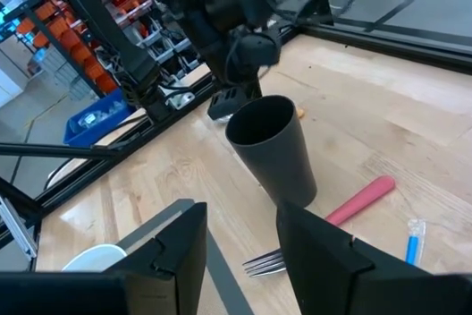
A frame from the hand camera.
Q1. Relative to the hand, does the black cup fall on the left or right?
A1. Right.

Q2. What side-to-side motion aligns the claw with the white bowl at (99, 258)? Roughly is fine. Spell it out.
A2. Six inches to the left.

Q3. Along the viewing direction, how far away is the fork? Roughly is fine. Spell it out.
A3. Thirteen inches.

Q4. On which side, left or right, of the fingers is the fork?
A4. Right.

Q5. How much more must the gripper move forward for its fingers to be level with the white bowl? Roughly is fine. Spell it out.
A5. Eight inches.

